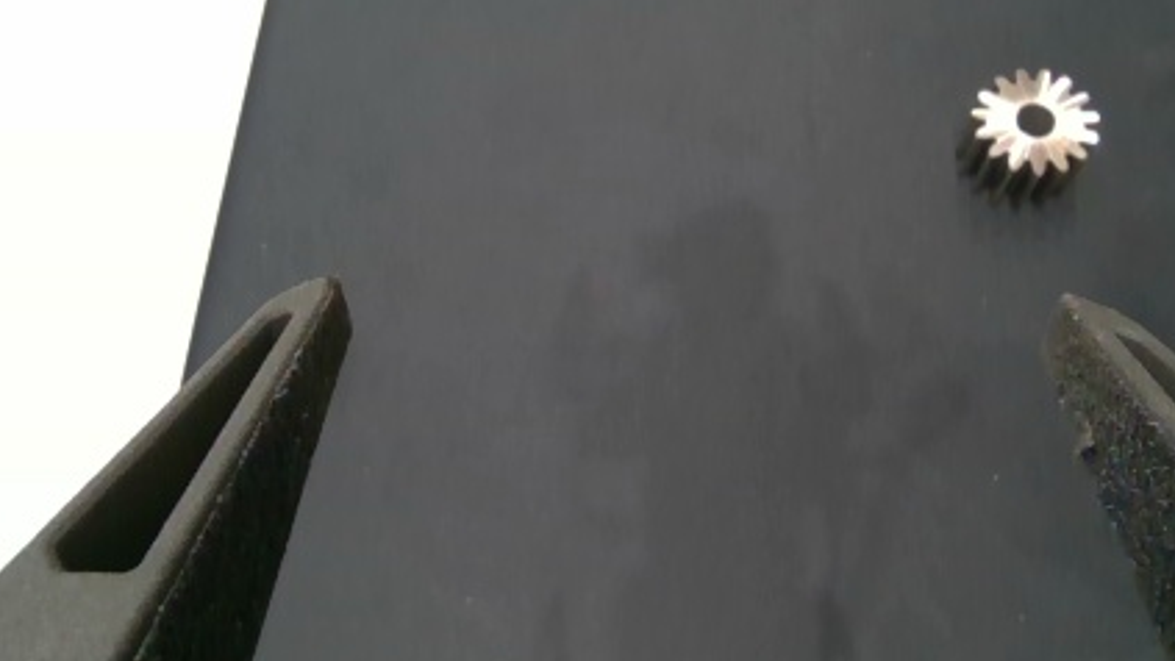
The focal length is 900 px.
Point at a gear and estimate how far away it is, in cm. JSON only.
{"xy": [1020, 154], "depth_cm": 37.0}
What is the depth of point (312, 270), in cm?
42.2
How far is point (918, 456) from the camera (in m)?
0.367
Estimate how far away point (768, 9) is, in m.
0.443
